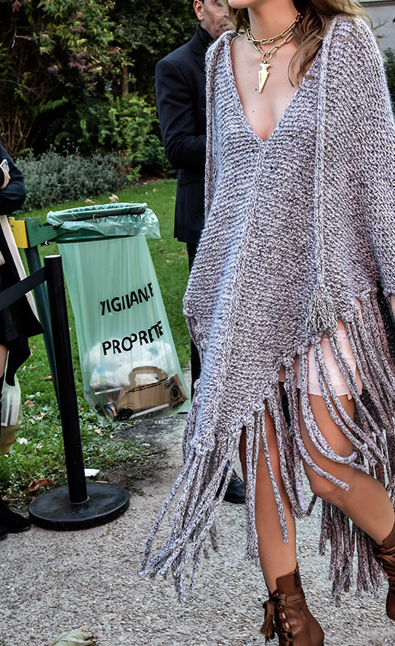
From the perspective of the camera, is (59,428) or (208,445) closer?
(208,445)

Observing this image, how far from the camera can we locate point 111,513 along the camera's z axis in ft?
11.0

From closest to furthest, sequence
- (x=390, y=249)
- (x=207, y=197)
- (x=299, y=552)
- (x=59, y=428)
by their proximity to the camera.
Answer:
1. (x=390, y=249)
2. (x=207, y=197)
3. (x=299, y=552)
4. (x=59, y=428)

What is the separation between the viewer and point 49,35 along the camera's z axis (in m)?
12.3

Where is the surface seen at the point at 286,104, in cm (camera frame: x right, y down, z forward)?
(24, -59, 219)

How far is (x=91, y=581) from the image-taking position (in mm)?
2941

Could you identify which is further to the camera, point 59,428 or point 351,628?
point 59,428

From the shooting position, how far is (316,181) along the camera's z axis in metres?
2.10

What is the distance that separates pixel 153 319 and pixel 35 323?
0.64 metres

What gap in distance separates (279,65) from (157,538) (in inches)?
73.1

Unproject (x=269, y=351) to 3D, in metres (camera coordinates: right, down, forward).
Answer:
(0.20, 0.08, 2.24)

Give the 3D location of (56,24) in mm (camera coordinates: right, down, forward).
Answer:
(-2184, -4614, 12599)

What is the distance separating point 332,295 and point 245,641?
1.13 metres

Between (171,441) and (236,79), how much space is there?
7.29 feet

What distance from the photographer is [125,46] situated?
14.8 meters

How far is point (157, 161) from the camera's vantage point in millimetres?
14288

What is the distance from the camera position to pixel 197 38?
11.3 feet

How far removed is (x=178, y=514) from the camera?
7.40 ft

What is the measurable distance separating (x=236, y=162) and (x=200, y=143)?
115 centimetres

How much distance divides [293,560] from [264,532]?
4.4 inches

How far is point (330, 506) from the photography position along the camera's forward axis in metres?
2.47

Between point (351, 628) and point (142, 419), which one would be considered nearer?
point (351, 628)

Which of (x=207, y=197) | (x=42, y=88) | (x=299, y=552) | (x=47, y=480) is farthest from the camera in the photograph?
(x=42, y=88)
